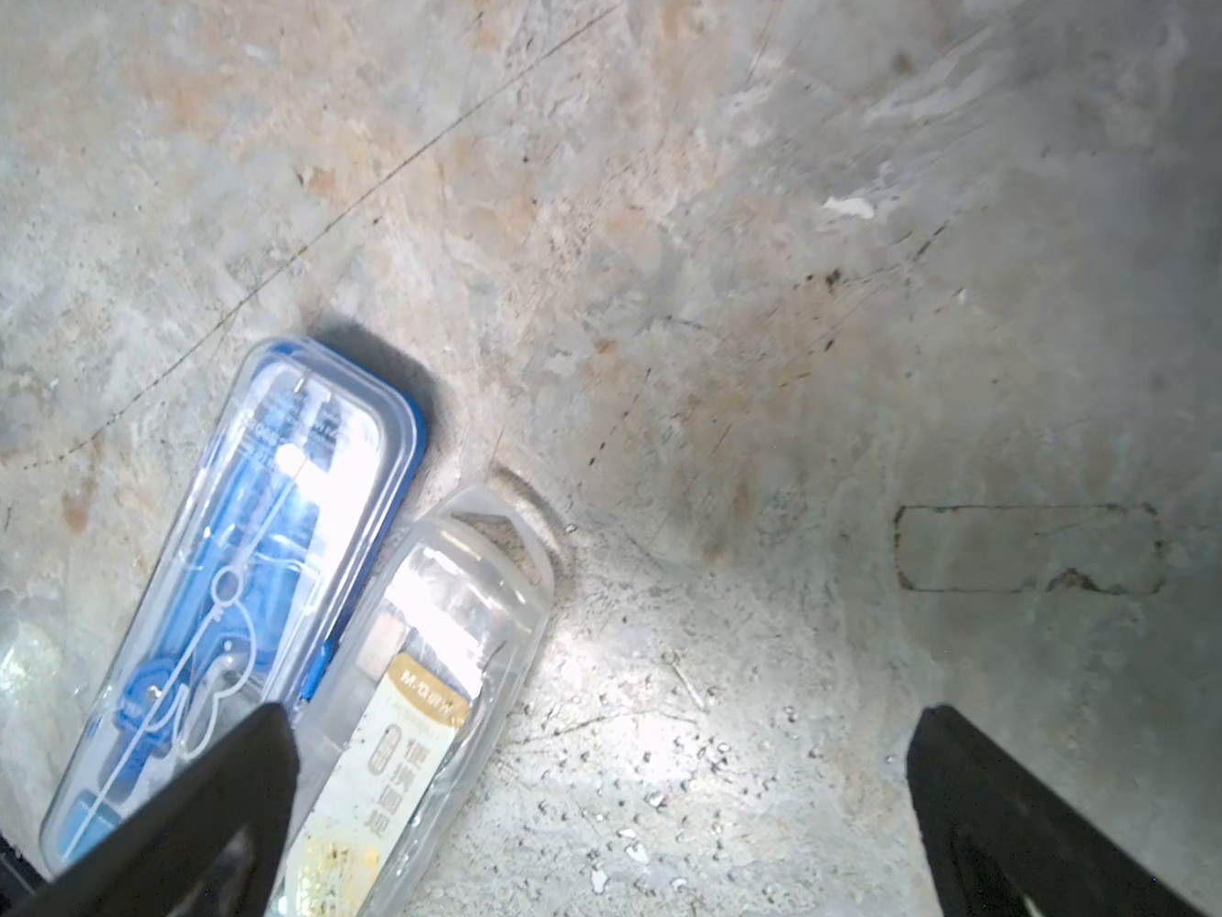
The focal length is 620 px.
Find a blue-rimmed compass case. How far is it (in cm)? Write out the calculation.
Pixel: (319, 442)
Opposite edges: (145, 592), (323, 669)
Apparent span = sqrt((323 - 145)**2 + (669 - 592)**2) = 194 px
Real span ~ 5.4 cm
Depth = focal length * real span / apparent span = 620 * 5.4 / 194 = 17.3 cm
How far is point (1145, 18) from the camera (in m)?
0.139
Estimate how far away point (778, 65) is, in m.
0.154
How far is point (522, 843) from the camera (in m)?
0.163
